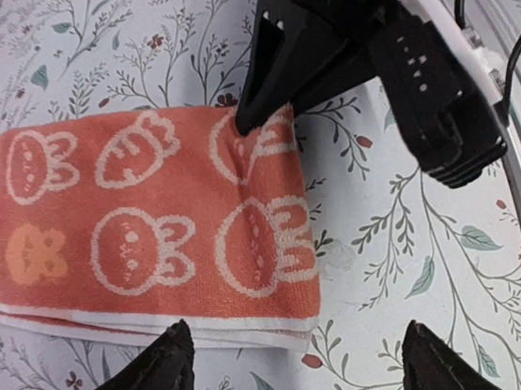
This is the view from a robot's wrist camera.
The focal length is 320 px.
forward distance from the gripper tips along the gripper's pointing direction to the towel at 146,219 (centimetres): 7.4
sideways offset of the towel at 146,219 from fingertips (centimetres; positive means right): -8.3
